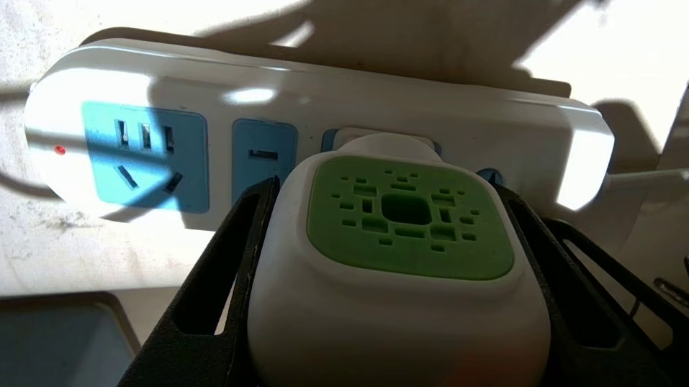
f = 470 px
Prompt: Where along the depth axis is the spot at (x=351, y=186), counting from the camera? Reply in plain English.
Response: The range from the camera to the spot at (x=351, y=186) is 0.091 metres.

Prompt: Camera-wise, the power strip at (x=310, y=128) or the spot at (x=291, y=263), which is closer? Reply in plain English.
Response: Of the two, the power strip at (x=310, y=128) and the spot at (x=291, y=263), the one nearest the camera is the spot at (x=291, y=263).

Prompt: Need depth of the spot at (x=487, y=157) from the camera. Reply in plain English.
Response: The distance from the camera to the spot at (x=487, y=157) is 0.137 metres.

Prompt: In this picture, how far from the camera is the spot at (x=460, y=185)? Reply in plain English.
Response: The spot at (x=460, y=185) has a depth from the camera of 0.095 metres.

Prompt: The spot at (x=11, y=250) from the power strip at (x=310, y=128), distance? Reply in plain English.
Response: The direct distance between the spot at (x=11, y=250) and the power strip at (x=310, y=128) works out to 0.149 metres.

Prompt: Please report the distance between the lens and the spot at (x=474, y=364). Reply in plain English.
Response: From the lens, the spot at (x=474, y=364) is about 0.072 metres away.

